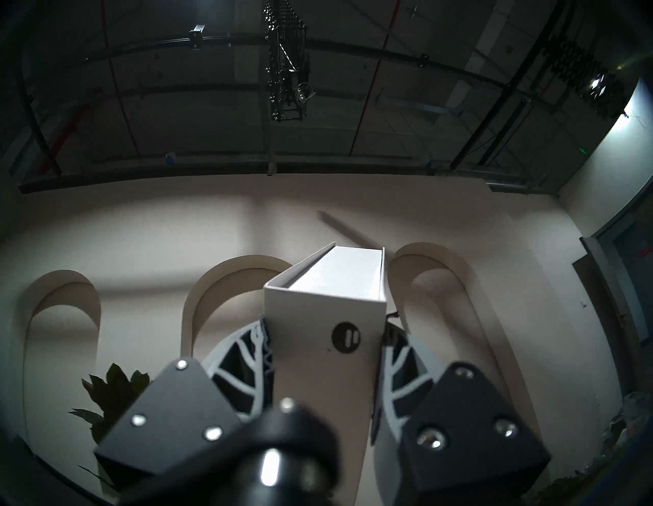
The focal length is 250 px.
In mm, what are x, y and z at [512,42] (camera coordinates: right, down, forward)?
(3343, -3744, 3257)

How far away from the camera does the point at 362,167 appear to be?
7.608ft

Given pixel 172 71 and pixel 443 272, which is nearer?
pixel 443 272

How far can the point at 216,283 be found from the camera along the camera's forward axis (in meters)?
1.673

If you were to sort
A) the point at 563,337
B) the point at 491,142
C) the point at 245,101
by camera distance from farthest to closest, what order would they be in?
the point at 491,142, the point at 245,101, the point at 563,337

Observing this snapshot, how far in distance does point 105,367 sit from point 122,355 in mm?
116

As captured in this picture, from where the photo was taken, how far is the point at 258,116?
3.263m

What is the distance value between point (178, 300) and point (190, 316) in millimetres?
150

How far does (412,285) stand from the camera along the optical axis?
193.7cm

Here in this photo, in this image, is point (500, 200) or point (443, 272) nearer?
point (443, 272)

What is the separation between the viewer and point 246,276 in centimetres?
173.9

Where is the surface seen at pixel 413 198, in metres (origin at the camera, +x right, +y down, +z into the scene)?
(0.825, -0.506, 2.211)

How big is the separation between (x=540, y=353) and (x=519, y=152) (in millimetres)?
4743

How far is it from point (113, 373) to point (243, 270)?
1022 millimetres

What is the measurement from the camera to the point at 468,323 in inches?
71.78

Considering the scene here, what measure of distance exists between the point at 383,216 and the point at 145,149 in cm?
352.9

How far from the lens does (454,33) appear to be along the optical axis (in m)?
2.843

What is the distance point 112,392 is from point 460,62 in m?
5.091

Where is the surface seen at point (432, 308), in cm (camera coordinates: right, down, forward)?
(83.7, 41.7, 185.4)

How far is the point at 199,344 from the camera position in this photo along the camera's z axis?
1.449m

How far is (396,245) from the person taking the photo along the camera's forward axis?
187.4cm

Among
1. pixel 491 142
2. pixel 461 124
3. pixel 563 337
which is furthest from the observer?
pixel 461 124

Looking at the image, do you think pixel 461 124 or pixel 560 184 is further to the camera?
pixel 461 124
